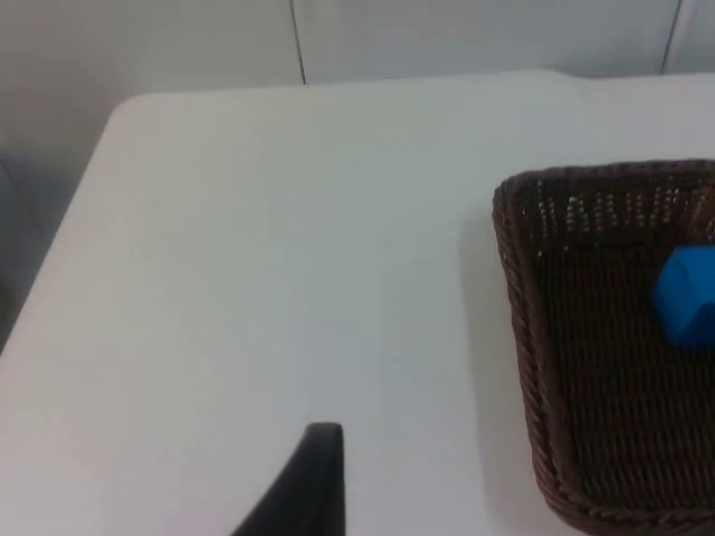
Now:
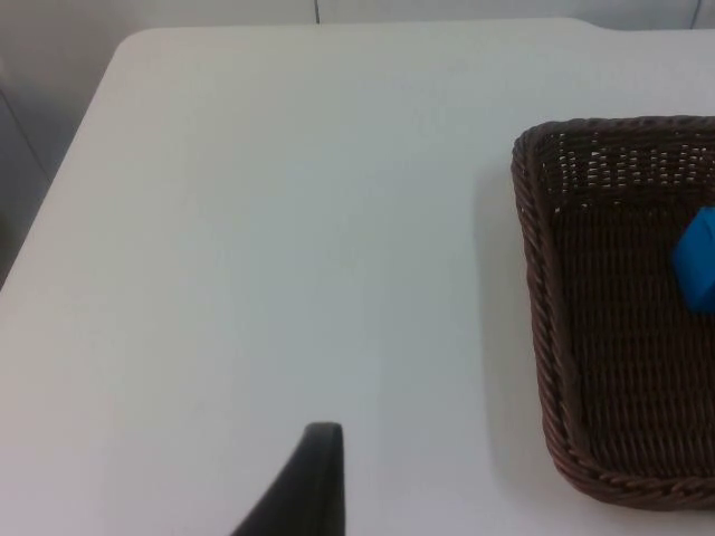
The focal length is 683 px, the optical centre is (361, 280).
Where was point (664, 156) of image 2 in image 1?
[639, 199]
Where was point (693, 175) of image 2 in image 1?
[668, 216]
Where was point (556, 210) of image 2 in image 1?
[539, 254]
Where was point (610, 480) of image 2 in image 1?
[600, 515]
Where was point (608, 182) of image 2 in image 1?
[587, 226]
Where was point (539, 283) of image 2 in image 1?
[523, 325]
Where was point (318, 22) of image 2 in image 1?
[305, 83]
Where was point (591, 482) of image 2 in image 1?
[582, 518]
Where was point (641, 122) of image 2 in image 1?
[615, 168]
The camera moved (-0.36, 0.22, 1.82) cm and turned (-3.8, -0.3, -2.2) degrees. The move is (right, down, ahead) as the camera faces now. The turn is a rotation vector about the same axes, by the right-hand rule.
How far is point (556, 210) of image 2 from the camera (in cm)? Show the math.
Same point in image 1: (539, 254)
Lens distortion: small
Without the rotation = (539, 254) rotated by (3.8, 0.3, 2.2) degrees = (545, 215)
Shift in x = 545 - 556 = -11 px
Pixels from centre = 545 - 361 = 184 px
Depth = (focal length * move right - pixels from centre * move ahead) / shift = (683 * (-0.36) - 184 * 1.82) / (-11) = (-245.88 - 334.88) / (-11) = -580.76 / (-11) = 52.8 cm
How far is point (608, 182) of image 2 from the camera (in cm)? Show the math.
Same point in image 1: (587, 226)
Lens distortion: small
Without the rotation = (587, 226) rotated by (3.8, 0.3, 2.2) degrees = (595, 189)
Shift in x = 595 - 608 = -13 px
Pixels from centre = 595 - 361 = 234 px
Depth = (focal length * move right - pixels from centre * move ahead) / shift = (683 * (-0.36) - 234 * 1.82) / (-13) = (-245.88 - 425.88) / (-13) = -671.76 / (-13) = 51.7 cm
